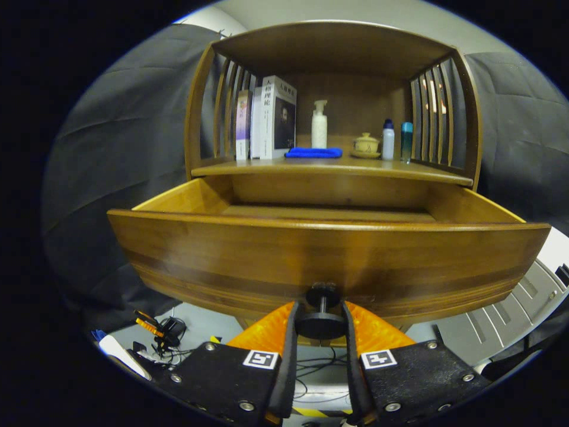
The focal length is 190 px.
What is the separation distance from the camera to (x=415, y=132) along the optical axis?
46.5 centimetres

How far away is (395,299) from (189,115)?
46.8 cm

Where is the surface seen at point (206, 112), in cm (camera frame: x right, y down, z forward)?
(-43.6, -59.7, 83.1)

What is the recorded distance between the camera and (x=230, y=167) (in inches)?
13.39

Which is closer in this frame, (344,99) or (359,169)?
(359,169)

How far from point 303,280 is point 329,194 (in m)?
0.325

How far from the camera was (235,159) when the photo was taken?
516 millimetres

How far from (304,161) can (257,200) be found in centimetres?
17.8

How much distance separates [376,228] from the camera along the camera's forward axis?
0.119 metres

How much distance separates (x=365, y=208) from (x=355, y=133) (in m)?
0.331

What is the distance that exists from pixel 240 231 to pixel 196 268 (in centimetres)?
8.2

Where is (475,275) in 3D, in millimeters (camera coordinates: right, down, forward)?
(186, 71, 112)

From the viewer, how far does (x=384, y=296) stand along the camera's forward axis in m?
0.140

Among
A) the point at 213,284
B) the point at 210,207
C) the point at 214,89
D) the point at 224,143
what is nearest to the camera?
the point at 213,284

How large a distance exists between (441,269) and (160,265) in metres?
0.301

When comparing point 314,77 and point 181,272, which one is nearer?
point 181,272

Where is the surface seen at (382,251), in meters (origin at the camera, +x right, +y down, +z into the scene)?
(0.069, 0.031, 0.124)

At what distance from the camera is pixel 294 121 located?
55.7 centimetres

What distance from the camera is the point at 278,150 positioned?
490 millimetres

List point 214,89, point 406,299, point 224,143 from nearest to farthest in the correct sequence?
1. point 406,299
2. point 224,143
3. point 214,89

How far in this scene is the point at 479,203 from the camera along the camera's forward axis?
0.616ft

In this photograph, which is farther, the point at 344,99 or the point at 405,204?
the point at 344,99

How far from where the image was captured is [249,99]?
445 mm
